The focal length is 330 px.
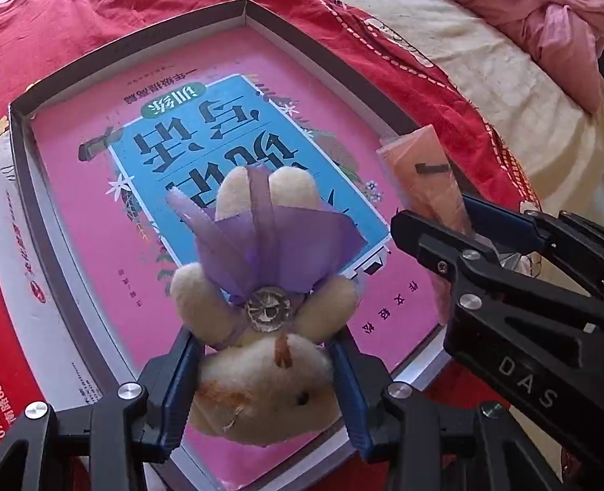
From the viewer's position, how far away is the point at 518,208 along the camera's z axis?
21.4 cm

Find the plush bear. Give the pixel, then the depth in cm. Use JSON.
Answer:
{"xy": [264, 351], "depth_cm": 9.2}

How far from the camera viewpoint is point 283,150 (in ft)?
0.662

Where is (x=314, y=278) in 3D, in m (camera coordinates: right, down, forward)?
(0.004, 0.010, 0.103)

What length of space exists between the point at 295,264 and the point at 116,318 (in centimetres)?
11.1

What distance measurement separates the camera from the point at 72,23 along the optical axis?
234 mm

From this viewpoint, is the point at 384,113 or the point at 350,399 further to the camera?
the point at 384,113

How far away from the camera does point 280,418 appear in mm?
95

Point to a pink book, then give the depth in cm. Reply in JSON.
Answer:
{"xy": [185, 129], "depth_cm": 19.7}

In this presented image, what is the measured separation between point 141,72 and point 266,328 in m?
0.228

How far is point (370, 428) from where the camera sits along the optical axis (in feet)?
0.226

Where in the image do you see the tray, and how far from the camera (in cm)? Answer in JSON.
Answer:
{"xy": [21, 150], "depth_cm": 14.9}

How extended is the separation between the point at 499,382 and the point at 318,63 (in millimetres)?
238

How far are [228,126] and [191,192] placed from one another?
5.6 cm

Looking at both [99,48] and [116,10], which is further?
[116,10]

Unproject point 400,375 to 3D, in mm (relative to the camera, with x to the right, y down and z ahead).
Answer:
(54, 68, 158)

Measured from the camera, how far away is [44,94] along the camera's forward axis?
0.168 metres

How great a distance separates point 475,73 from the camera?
29.8 centimetres

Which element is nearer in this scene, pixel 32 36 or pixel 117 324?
pixel 117 324

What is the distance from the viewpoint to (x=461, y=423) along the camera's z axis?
6.7 cm
